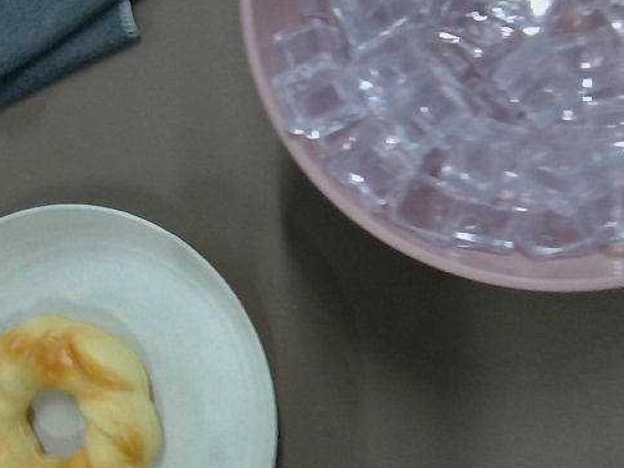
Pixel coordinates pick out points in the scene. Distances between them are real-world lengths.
point-to-point distance the spot at column 417, row 308–the spot at column 124, row 274 - 15 centimeters
the spot at column 39, row 271 range from camera - 32 centimeters
depth to the spot at column 238, row 339 - 30 centimeters
